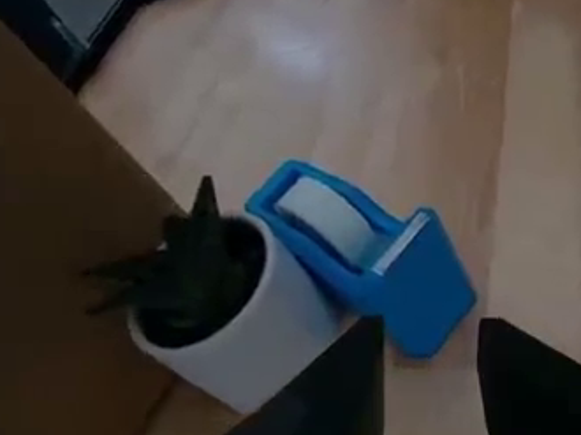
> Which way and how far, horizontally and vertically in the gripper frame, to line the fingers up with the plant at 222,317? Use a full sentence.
The sideways and vertical offset from the gripper's axis to the plant at 222,317 is 7.6 cm left and 5.8 cm down.
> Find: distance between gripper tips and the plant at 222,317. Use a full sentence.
Measured from the fingertips, the plant at 222,317 is 15.6 cm away.
